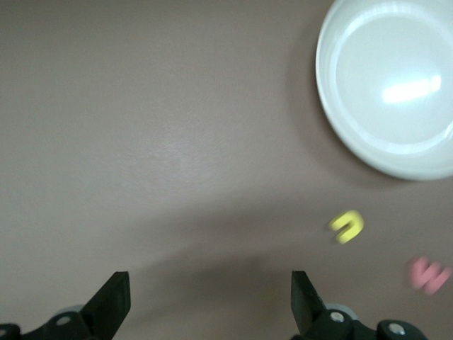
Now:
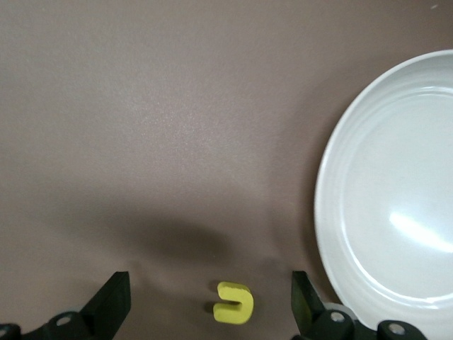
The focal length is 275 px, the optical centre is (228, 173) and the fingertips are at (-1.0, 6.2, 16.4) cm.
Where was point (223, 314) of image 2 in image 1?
[344, 236]
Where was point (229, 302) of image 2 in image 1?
[343, 227]
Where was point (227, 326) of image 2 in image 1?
[351, 241]
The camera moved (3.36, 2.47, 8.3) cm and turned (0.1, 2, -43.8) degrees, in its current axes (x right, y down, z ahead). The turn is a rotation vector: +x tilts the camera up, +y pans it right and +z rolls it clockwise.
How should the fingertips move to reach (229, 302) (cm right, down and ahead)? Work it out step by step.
Same point in image 1: (343, 227)
Lens distortion: small
Without the rotation = (343, 227) rotated by (-0.1, -2, 43.8) degrees = (264, 287)
Disparity in x = 264 - 229 = 35 px
Pixels from centre = 264 - 228 = 36 px
Depth = (focal length * move right - pixels from centre * move ahead) / disparity = (275 * 3.36 - 36 * 8.3) / 35 = (924 - 298.8) / 35 = 625.2 / 35 = 17.9 cm
Right of the camera = (x - centre x) * depth / focal length = (229 - 228) * 17.9 / 275 = 0.1 cm
Down from the camera = (y - centre y) * depth / focal length = (302 - 173) * 17.9 / 275 = 8.4 cm
From the fingertips = (right, down, depth) - fingertips = (0.1, 8.4, 17.9) - (-1.0, 6.2, 16.4) = (1.1, 2.2, 1.5) cm
Would closing now pinch that exact spot? no
